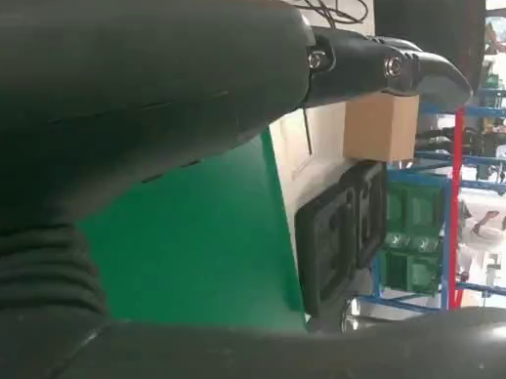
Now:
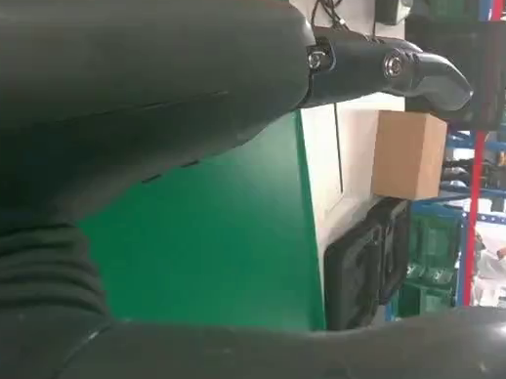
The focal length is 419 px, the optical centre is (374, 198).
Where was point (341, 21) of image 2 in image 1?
out of view
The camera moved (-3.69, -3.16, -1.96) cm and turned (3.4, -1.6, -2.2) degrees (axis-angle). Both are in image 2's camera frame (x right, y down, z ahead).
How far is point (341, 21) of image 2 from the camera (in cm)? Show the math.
Same point in image 1: out of view, so can't triangulate
Estimated depth ≈ 79.4 cm
